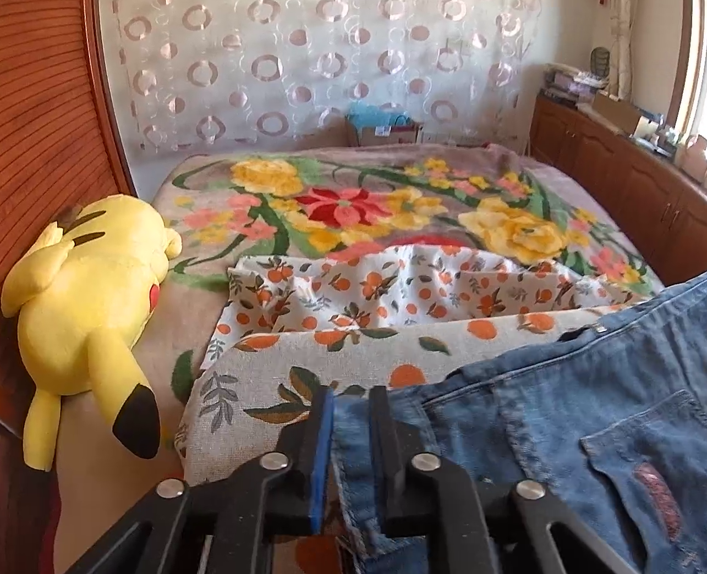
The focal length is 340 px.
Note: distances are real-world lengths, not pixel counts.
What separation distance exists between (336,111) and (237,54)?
0.583 m

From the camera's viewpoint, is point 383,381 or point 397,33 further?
point 397,33

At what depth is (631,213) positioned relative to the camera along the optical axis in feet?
3.746

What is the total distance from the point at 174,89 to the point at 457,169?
1.367 meters

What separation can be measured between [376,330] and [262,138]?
5.420ft

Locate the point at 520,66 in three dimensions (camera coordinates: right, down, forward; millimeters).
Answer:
(918, -1246, 1429)

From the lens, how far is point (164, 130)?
1.409 meters

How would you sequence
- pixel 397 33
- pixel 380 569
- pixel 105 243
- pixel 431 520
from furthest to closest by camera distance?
pixel 397 33
pixel 105 243
pixel 380 569
pixel 431 520

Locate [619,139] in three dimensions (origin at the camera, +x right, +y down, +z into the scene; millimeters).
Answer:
(1230, -722, 1108)

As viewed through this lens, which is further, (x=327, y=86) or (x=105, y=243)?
(x=327, y=86)

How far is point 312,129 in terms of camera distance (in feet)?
5.229

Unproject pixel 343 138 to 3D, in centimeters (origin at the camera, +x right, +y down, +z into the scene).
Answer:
(-5.0, -77.3, 164.7)

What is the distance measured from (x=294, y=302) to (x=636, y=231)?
1.542 meters

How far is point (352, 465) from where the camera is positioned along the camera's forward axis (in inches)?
4.46

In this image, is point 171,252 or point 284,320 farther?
point 171,252

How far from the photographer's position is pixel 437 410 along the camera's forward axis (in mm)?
133

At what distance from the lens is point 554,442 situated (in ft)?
0.387

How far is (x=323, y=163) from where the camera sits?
96.4cm

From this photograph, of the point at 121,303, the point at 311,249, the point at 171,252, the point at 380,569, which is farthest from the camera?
the point at 311,249

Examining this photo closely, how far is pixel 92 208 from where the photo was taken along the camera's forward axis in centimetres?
45.1

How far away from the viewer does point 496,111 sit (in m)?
1.604

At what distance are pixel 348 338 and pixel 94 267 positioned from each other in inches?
14.83

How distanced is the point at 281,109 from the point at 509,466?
5.672ft
